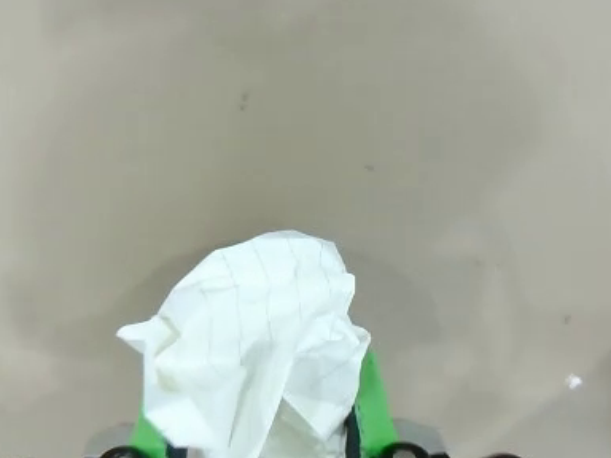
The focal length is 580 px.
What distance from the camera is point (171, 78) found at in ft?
0.443

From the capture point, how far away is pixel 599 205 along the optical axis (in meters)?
0.160

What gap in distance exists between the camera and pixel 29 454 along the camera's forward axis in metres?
0.180

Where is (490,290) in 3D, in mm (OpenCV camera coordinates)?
(56, 18, 168)

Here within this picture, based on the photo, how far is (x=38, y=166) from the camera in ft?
0.460

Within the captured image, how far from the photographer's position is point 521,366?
0.598 ft

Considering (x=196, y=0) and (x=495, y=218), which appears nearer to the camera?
(x=196, y=0)

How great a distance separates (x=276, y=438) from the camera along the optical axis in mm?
120

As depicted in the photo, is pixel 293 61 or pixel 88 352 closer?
pixel 293 61

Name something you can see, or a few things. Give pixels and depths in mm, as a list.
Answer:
- crumpled white paper wad (256, 366): 115 mm

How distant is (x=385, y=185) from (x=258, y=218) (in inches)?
1.36

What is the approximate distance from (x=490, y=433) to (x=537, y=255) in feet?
0.238

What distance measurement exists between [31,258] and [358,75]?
10.2cm

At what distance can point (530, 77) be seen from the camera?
142 millimetres

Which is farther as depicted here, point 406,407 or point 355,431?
point 406,407

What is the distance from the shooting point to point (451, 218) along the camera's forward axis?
0.515 ft

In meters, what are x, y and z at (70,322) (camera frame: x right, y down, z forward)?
(-0.069, 0.027, 0.159)

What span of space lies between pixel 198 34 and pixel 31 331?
0.100 m
